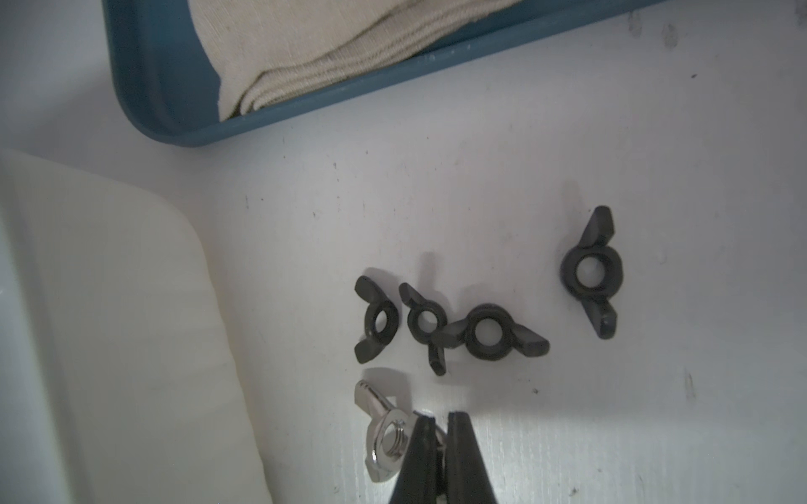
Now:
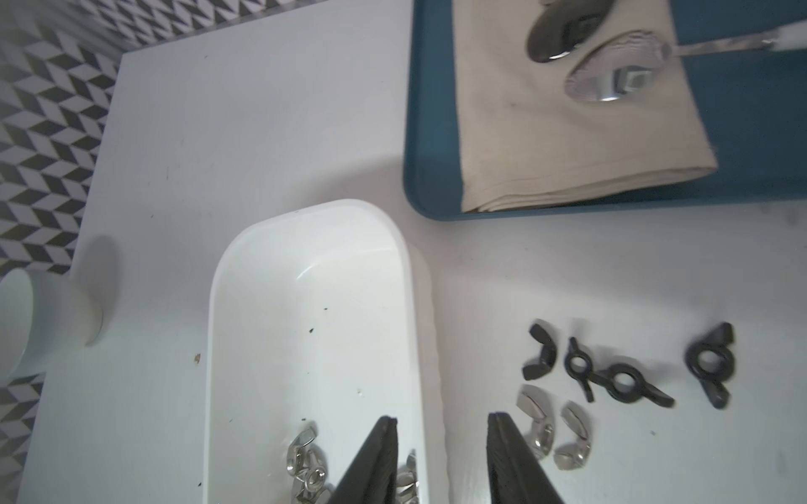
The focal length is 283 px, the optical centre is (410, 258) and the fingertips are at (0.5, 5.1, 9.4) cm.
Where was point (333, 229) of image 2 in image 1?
out of view
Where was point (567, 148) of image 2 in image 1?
out of view
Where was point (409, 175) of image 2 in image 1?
[133, 83]
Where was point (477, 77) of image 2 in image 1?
out of view
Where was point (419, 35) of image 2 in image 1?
out of view
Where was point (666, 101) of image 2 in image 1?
out of view
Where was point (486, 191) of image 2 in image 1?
[241, 74]
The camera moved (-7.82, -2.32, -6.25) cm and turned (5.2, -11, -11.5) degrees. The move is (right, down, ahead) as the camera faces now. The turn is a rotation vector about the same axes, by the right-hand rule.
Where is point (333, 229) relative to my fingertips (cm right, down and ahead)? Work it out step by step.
Match in image 1: out of view, so can't triangulate
Estimated depth ≈ 20.1 cm
Right of the camera ≈ -5.5 cm
Down from the camera ≈ -1.9 cm
Offset = (right, down, depth) - fingertips = (-5.5, -1.9, 20.1) - (0.5, 5.1, 9.4) = (-6.0, -7.0, 10.7) cm
Would the fingertips close on that exact spot? no
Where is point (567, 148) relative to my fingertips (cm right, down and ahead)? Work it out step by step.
Match in image 1: out of view, so can't triangulate
Estimated depth ≈ 16.5 cm
Right of the camera ≈ 9.1 cm
Down from the camera ≈ -6.0 cm
Offset = (right, down, depth) - fingertips = (9.1, -6.0, 16.5) - (0.5, 5.1, 9.4) = (8.6, -11.1, 7.1) cm
Would the fingertips close on that exact spot? no
